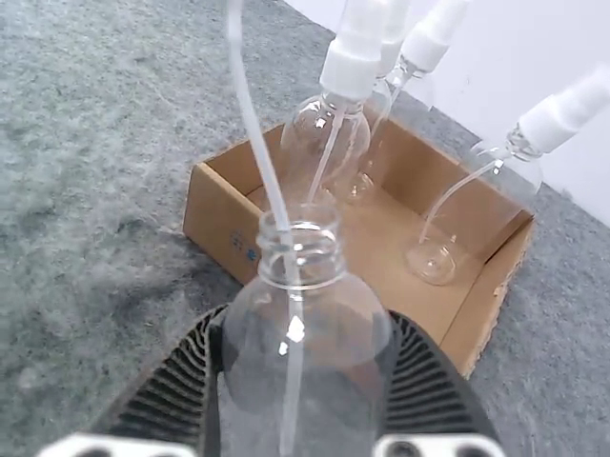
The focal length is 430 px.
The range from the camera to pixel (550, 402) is 253 mm.
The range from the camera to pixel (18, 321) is 189 mm.
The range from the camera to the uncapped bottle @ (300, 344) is 106 mm.
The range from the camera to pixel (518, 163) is 218 mm.
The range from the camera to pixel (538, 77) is 405 mm.
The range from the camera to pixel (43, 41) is 321 mm.
